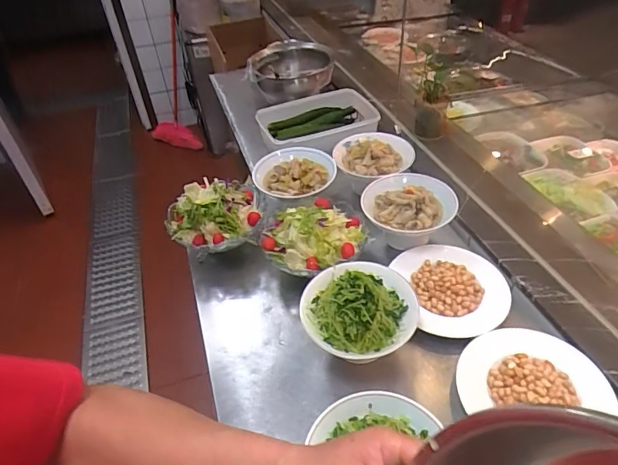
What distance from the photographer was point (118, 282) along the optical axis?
216.5cm

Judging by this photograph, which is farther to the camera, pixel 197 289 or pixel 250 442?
pixel 197 289

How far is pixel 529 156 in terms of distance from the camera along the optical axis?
1.560m

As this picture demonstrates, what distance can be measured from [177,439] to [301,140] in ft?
3.024

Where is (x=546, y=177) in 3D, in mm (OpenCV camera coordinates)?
(720, -166, 1350)

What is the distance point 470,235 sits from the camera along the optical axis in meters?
0.982

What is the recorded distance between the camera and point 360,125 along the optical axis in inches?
48.84

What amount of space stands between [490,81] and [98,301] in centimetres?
215.2

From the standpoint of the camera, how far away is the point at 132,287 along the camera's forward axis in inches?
83.14

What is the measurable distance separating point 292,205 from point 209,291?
26.3cm

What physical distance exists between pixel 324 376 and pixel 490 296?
352 mm

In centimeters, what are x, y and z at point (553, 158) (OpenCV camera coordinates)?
(93.2, -28.2, 169.8)

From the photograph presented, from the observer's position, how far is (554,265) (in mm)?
916

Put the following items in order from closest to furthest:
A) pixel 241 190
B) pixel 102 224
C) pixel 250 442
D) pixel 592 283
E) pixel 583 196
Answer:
pixel 250 442 → pixel 592 283 → pixel 241 190 → pixel 583 196 → pixel 102 224

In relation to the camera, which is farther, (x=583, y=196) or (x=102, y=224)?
(x=102, y=224)

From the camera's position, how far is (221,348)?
34.13 inches

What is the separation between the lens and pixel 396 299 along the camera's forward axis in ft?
2.560

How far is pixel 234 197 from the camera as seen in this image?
3.342ft

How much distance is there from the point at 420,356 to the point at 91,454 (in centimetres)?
56.1

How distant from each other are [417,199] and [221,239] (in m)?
0.426

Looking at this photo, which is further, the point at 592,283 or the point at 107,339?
the point at 107,339

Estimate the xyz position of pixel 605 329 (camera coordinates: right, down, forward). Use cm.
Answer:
(51.7, 17.0, 77.8)

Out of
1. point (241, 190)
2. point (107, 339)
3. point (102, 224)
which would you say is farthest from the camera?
point (102, 224)
